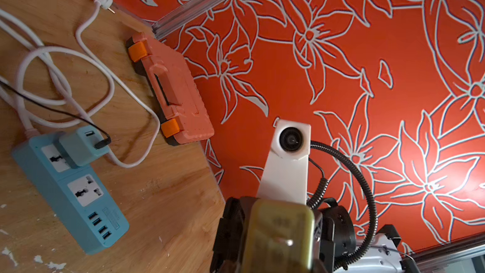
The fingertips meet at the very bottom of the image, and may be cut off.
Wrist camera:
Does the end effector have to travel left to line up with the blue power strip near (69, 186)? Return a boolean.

true

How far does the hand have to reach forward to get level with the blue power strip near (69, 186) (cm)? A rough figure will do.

The blue power strip near (69, 186) is 16 centimeters ahead.

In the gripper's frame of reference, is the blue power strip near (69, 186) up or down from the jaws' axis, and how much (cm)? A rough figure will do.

The gripper's vertical error to the blue power strip near (69, 186), expressed in its own frame, is 7 centimeters down.

